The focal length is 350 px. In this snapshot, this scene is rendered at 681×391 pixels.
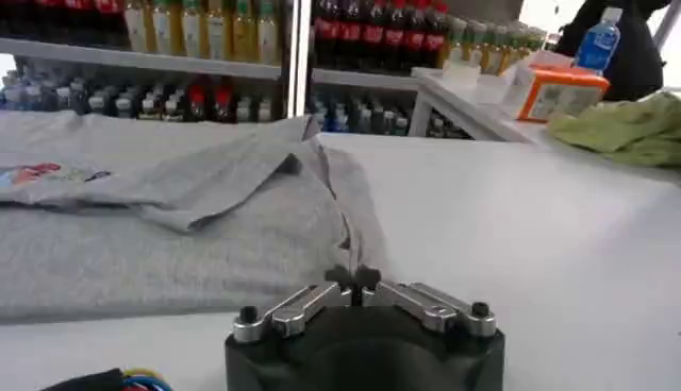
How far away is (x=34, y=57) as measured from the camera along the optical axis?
3.251 ft

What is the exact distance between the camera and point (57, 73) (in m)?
1.02

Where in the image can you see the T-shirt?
(160, 230)

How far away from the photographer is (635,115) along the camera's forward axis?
0.51 metres

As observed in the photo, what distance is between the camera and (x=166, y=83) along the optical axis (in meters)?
1.10
